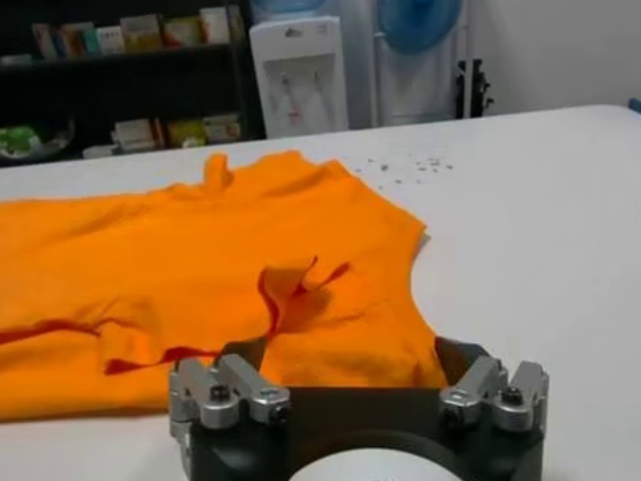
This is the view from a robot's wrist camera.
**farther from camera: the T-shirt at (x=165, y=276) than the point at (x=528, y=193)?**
no

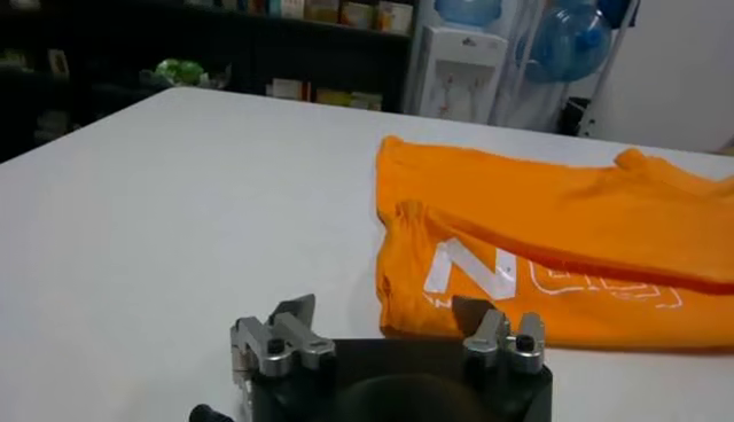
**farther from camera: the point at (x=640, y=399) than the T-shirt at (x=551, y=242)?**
no

